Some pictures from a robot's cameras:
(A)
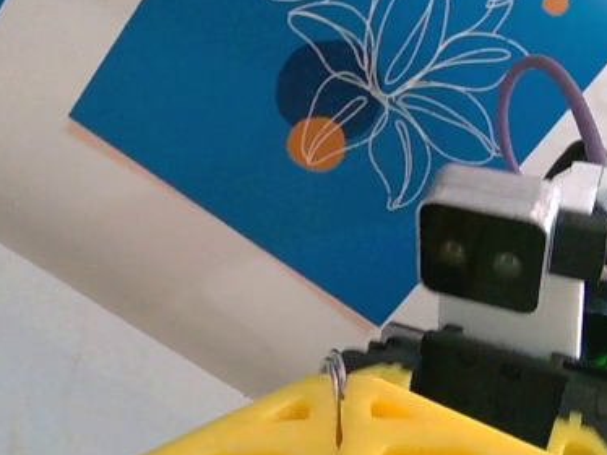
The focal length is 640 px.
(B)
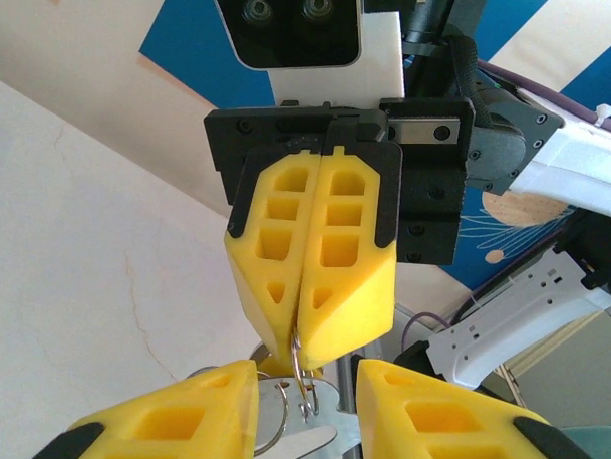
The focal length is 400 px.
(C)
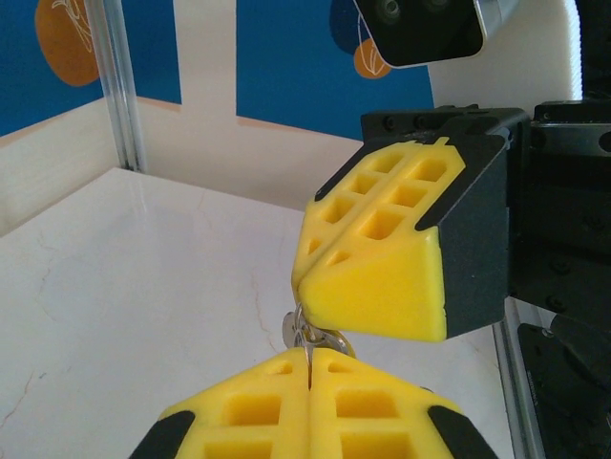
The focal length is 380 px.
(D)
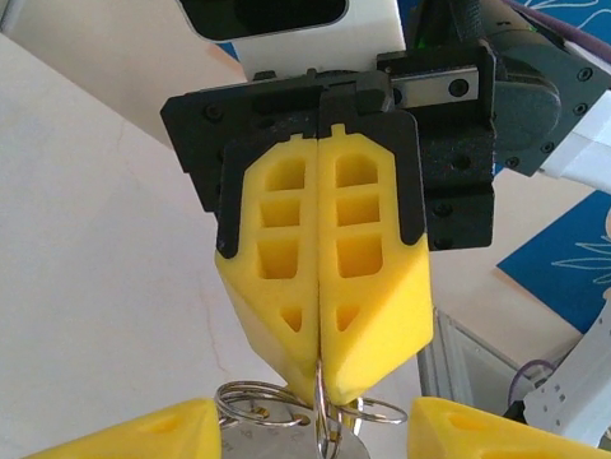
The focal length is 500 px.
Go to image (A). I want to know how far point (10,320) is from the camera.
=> 58.9 centimeters
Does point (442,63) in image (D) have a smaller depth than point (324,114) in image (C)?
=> yep
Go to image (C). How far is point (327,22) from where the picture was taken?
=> 56.6 centimeters
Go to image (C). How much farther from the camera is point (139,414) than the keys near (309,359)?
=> 27.8 centimeters
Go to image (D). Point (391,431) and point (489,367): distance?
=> 34.9 centimeters
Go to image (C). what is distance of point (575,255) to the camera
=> 11.8 centimeters
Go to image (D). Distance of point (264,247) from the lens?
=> 11.9 centimeters
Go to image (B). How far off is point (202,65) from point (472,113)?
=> 53.9 centimeters
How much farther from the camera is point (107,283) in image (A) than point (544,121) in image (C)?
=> 62.7 centimeters
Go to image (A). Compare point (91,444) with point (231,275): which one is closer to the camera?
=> point (91,444)
